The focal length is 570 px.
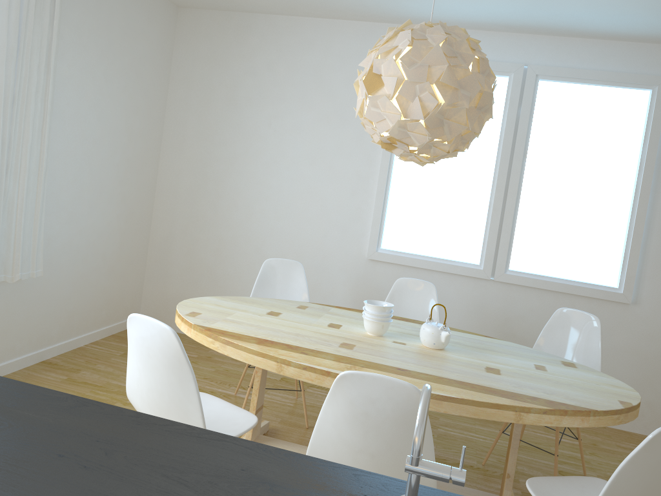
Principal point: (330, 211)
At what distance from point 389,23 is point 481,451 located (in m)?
3.05

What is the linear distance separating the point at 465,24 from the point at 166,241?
2.94 meters

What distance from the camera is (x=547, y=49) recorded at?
411cm

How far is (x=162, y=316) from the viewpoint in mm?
4862

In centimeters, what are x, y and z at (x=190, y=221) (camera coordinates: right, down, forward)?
(-118, 8, 478)

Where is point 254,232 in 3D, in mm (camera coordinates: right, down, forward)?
(-617, 170, 4651)

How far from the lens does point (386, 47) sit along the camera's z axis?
2453 mm

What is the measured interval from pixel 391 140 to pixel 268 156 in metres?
2.26

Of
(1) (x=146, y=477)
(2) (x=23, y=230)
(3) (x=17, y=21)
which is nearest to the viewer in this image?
(1) (x=146, y=477)

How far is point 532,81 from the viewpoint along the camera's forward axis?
4.09 meters

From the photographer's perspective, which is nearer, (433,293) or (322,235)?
(433,293)

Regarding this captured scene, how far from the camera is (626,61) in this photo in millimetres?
3989

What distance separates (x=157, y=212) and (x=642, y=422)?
4034mm

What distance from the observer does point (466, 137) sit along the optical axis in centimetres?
249

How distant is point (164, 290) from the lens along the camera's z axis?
4.85 metres

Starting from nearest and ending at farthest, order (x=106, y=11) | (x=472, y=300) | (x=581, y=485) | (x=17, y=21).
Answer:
1. (x=581, y=485)
2. (x=17, y=21)
3. (x=106, y=11)
4. (x=472, y=300)

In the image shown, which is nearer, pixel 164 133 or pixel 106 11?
pixel 106 11

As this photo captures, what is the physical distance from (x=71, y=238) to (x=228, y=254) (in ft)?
4.09

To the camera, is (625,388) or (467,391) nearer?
(467,391)

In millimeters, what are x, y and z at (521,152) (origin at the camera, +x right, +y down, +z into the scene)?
(1379, -426, 4117)

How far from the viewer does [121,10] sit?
13.3 ft

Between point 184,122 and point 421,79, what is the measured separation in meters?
2.94

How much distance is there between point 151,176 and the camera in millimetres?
4751
